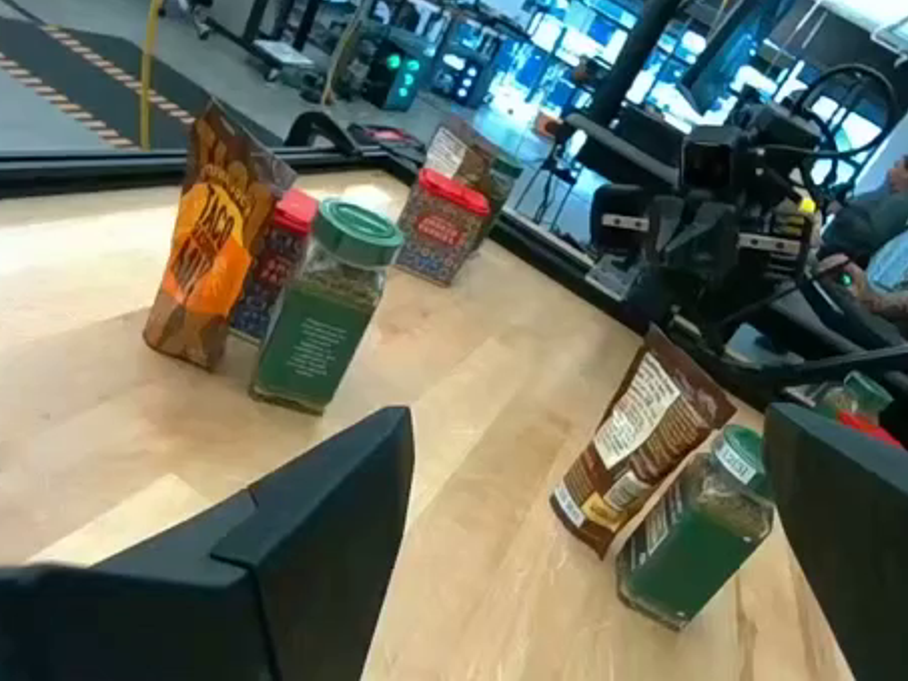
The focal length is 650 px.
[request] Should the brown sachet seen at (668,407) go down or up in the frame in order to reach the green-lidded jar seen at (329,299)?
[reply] up
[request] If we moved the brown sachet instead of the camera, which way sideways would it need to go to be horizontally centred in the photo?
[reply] left
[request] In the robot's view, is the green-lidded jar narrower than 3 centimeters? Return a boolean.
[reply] false
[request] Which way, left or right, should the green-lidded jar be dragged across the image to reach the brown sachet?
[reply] right
